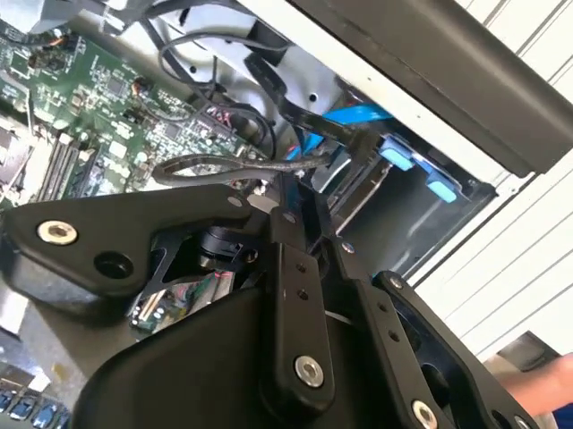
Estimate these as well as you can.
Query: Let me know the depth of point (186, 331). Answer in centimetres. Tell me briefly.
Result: Relative to the camera, point (186, 331) sits at a depth of 6.9 cm.
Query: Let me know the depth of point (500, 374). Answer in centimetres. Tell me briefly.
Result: Relative to the camera, point (500, 374) sits at a depth of 65.4 cm.
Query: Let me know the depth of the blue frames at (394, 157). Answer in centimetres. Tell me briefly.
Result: Relative to the camera, the blue frames at (394, 157) sits at a depth of 17.3 cm.
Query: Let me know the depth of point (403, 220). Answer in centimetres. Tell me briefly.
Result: Relative to the camera, point (403, 220) sits at a depth of 24.2 cm.
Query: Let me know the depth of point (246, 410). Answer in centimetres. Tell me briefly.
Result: Relative to the camera, point (246, 410) sits at a depth of 6.1 cm.
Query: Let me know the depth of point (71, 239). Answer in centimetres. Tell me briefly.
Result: Relative to the camera, point (71, 239) sits at a depth of 6.9 cm.
